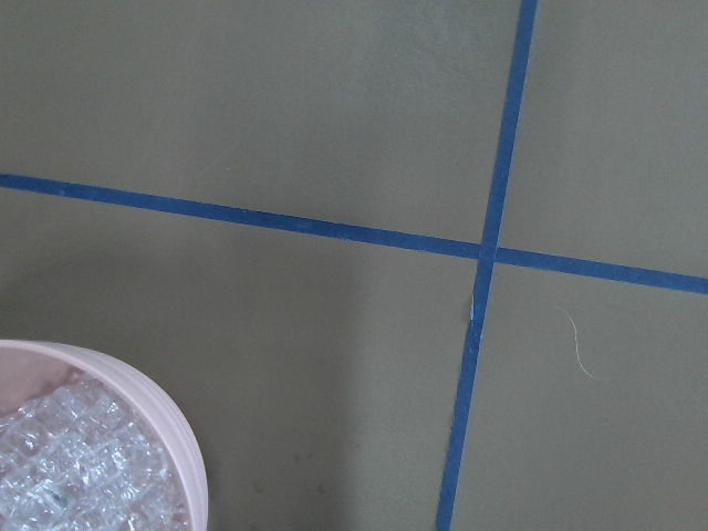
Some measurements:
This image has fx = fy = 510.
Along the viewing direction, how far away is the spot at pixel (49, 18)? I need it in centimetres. The distance from the camera to the spot at pixel (49, 18) is 34.9 centimetres.
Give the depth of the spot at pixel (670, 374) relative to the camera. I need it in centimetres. Along the camera's viewing axis, the spot at pixel (670, 374) is 32.8 centimetres out.
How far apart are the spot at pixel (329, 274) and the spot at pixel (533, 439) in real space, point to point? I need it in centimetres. Taking depth into account, the spot at pixel (329, 274) and the spot at pixel (533, 439) are 17.2 centimetres apart.
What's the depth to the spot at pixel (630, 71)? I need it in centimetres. The depth of the spot at pixel (630, 71) is 32.6 centimetres.
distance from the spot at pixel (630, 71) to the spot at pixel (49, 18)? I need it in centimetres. The real-world distance between the spot at pixel (630, 71) and the spot at pixel (49, 18) is approximately 38.9 centimetres.
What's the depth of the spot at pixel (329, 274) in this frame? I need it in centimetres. The depth of the spot at pixel (329, 274) is 34.0 centimetres.
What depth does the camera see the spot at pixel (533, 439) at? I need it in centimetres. The picture puts the spot at pixel (533, 439) at a depth of 33.4 centimetres.
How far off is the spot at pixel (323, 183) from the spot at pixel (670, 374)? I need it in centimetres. Going straight from the spot at pixel (670, 374) to the spot at pixel (323, 183) covers 25.7 centimetres.
